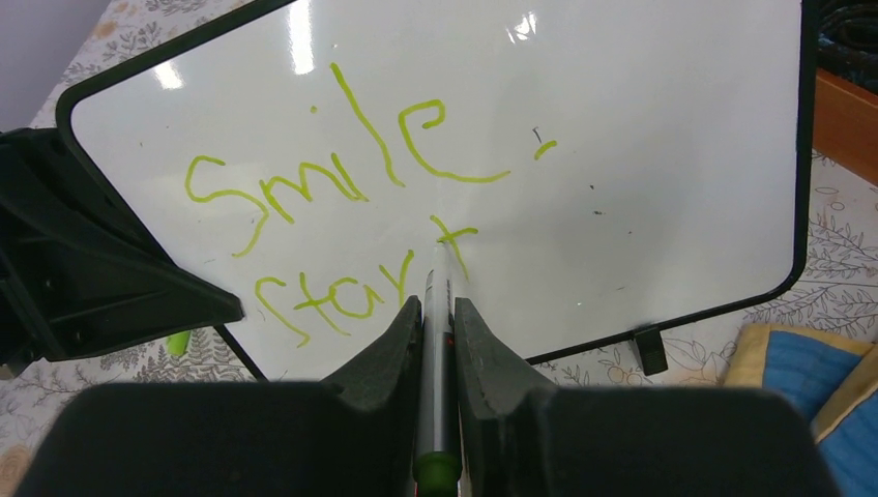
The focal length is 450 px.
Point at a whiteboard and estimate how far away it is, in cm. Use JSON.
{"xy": [367, 97], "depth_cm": 18.7}
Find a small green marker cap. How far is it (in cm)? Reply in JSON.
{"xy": [437, 468], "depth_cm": 7.9}
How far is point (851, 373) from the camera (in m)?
0.225
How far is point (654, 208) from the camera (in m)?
0.216
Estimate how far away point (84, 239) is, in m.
0.199
